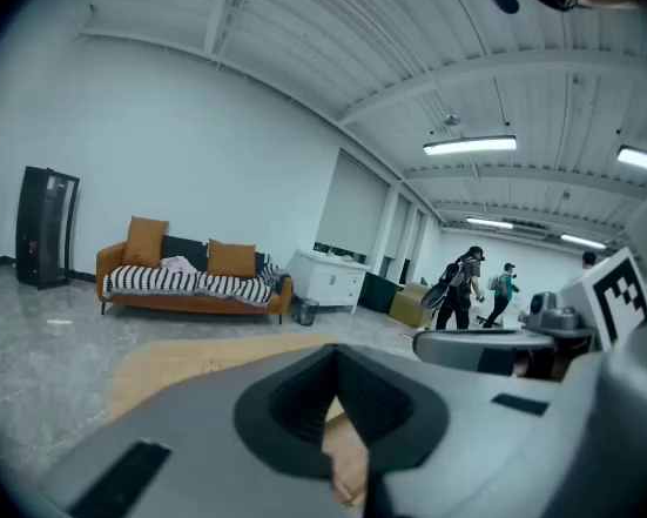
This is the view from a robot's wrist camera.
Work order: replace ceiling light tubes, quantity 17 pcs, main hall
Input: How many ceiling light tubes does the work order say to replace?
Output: 17 pcs
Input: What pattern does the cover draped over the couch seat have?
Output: Stripes
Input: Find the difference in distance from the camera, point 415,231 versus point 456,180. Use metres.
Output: 1.76 m.
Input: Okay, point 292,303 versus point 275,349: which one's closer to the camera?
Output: Point 275,349.
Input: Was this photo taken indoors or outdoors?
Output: Indoors
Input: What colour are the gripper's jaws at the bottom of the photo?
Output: The gripper's jaws are black.
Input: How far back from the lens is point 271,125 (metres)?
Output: 1.85 m.
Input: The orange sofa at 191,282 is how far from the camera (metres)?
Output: 1.31 m.
